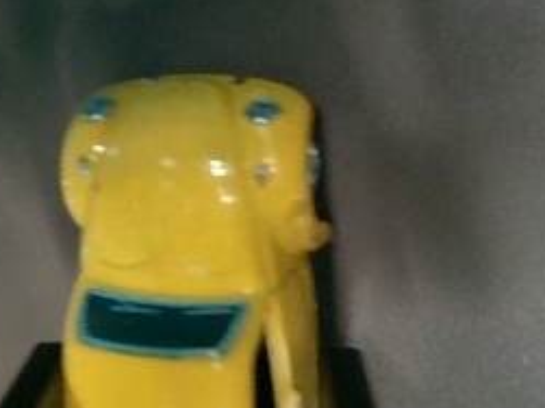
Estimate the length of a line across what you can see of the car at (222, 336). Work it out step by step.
True size ≈ 4.4 cm
Endpoints: (64, 344), (318, 332)
Size in the image = sqrt((318 - 64)^2 + (344 - 332)^2) = 254 px
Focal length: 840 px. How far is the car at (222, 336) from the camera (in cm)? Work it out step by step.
Distance = focal length * true size / size in the image = 840 * 4.4 / 254 = 14.6 cm
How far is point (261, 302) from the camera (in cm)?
14.1
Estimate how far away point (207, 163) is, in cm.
14.3
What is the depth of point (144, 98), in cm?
15.1
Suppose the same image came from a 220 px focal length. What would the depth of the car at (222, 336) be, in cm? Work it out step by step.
Distance = focal length * true size / size in the image = 220 * 4.4 / 254 = 3.8 cm
